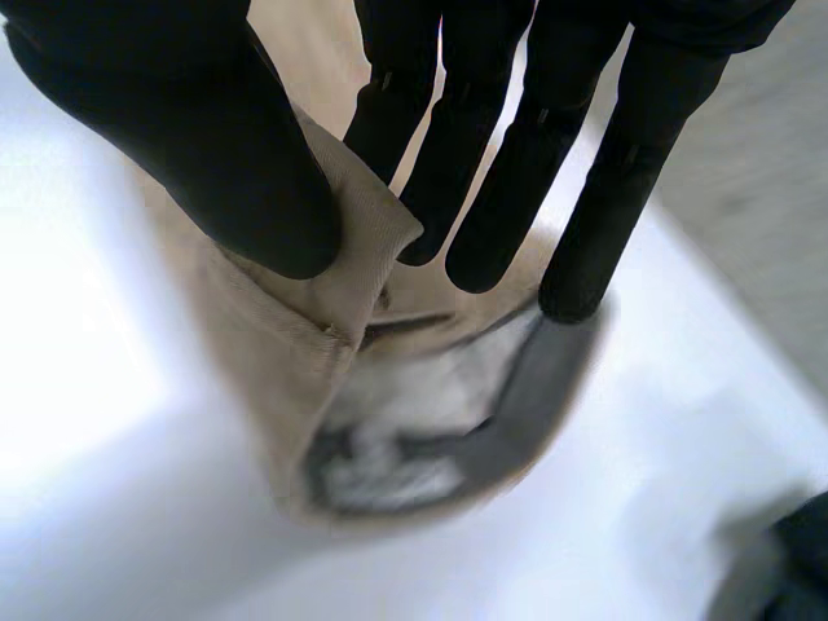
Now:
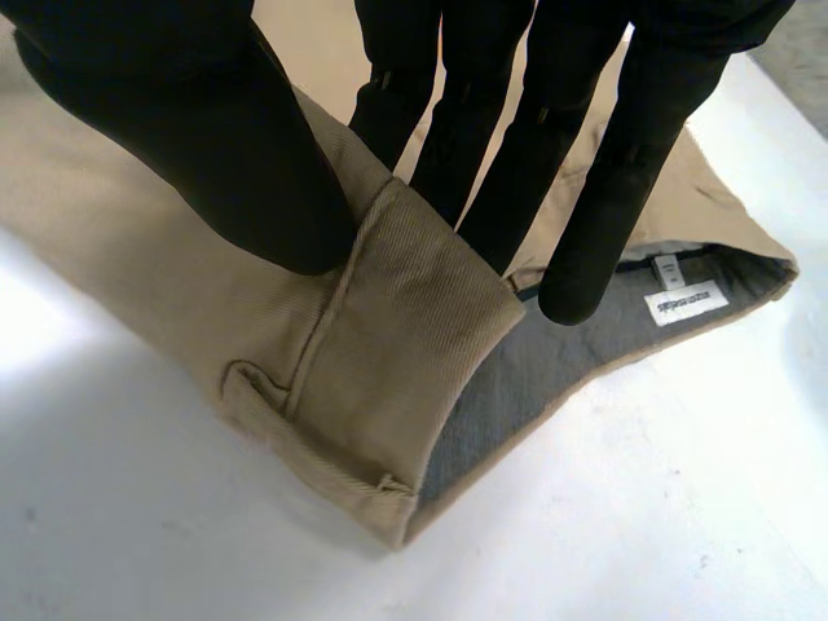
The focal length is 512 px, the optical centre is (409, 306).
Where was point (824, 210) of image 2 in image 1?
[704, 368]
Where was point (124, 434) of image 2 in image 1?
out of view
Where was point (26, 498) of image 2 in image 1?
out of view
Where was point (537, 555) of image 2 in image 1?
out of view
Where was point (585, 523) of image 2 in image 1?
out of view
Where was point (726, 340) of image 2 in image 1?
[550, 520]
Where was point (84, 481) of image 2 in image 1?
out of view
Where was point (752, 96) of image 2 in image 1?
[652, 251]
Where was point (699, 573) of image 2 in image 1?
out of view
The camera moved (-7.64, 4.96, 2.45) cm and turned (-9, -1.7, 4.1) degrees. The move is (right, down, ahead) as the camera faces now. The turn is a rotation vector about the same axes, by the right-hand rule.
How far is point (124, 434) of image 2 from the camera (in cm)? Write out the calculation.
In image 1: out of view, so can't triangulate
Depth ~ 13.2 cm
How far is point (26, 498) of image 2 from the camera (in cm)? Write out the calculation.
In image 1: out of view, so can't triangulate
Depth ~ 12.0 cm
